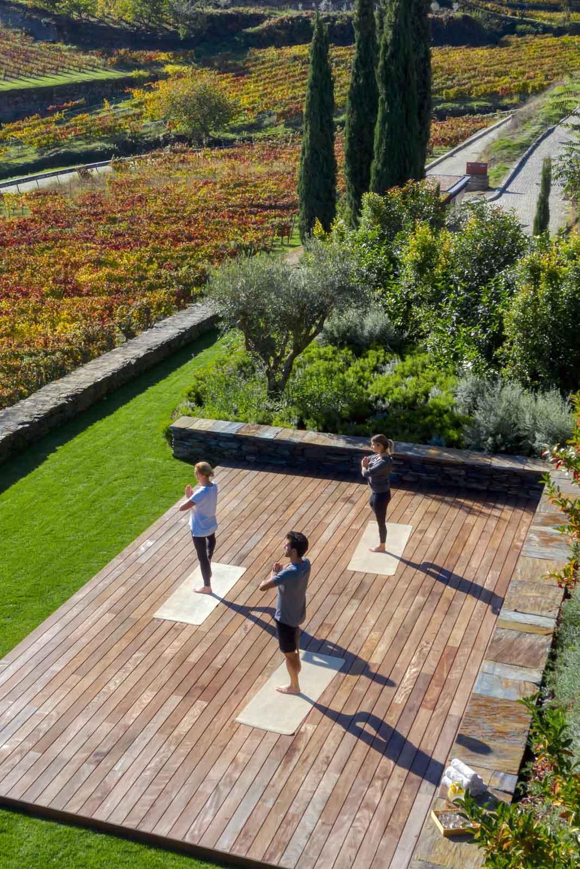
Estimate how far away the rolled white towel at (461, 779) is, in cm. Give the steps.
Edge pixels: (445, 768), (481, 794)
Physical size: about 30.8 cm
Size in the image = sqrt((481 - 445)^2 + (794 - 768)^2) = 44 px
Focal length: about 820 px
Distance from the camera = focal length * physical size / size in the image = 820 * 30.8 / 44 = 574.0 cm
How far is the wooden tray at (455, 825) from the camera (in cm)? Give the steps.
Edge pixels: (435, 826), (474, 824)
Physical size: about 25.3 cm
Size in the image = sqrt((474 - 435)^2 + (826 - 824)^2) = 39 px
Distance from the camera = focal length * physical size / size in the image = 820 * 25.3 / 39 = 531.9 cm
